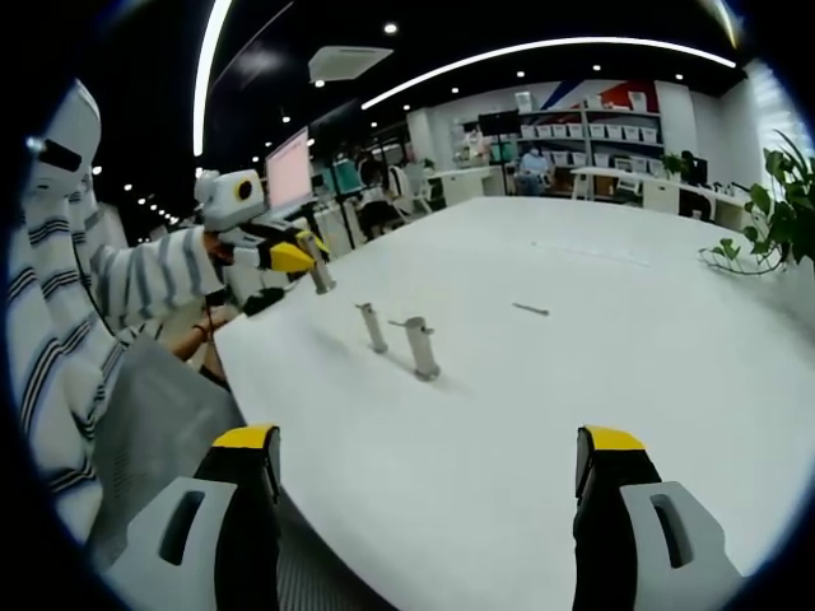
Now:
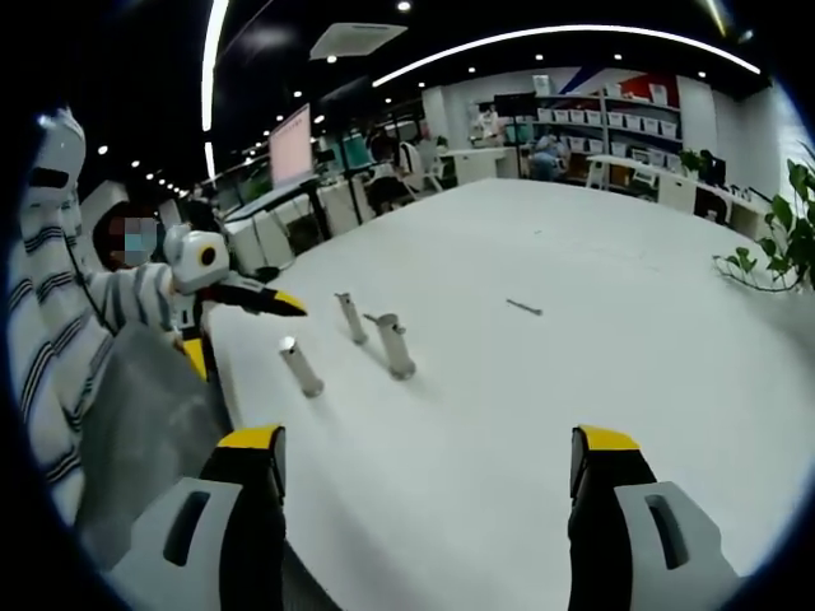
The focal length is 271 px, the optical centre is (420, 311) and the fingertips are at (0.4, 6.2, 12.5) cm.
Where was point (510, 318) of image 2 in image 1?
[519, 320]
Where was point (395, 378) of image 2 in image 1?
[421, 380]
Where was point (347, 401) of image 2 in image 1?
[372, 406]
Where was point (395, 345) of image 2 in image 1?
[422, 347]
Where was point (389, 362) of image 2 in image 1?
[414, 364]
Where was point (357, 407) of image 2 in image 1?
[385, 410]
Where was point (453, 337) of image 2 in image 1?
[471, 340]
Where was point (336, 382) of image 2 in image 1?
[360, 389]
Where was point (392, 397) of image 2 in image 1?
[418, 399]
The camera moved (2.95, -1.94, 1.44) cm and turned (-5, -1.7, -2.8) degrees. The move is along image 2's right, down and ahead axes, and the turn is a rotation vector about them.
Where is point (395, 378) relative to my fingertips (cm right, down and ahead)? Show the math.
In image 1: (421, 380)
Lens distortion: small
Corrected for the turn = (421, 380) rotated by (5, 1.7, 2.8) degrees = (426, 355)
Shift in x = 426 - 395 = 31 px
Pixels from centre = 426 - 420 = 6 px
Depth = (focal length * move right - pixels from centre * move ahead) / shift = (271 * 2.95 - 6 * 1.44) / 31 = (799.45 - 8.64) / 31 = 790.81 / 31 = 25.5 cm
Right of the camera: about -2.5 cm
Down from the camera: about 6.5 cm
Offset = (right, down, depth) - fingertips = (-2.5, 6.5, 25.5) - (0.4, 6.2, 12.5) = (-2.9, 0.3, 13.0) cm
If I closed now, would that point be between the fingertips? no
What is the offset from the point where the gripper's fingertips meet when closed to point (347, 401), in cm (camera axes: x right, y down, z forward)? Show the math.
In image 1: (372, 406)
Lens distortion: too large to triangulate
Depth by eye: about 24.2 cm
Right of the camera: about -7.1 cm
Down from the camera: about 8.7 cm
Offset = (right, down, depth) - fingertips = (-7.1, 8.7, 24.2) - (0.4, 6.2, 12.5) = (-7.5, 2.5, 11.7) cm
If I closed now, would that point be between the fingertips? no
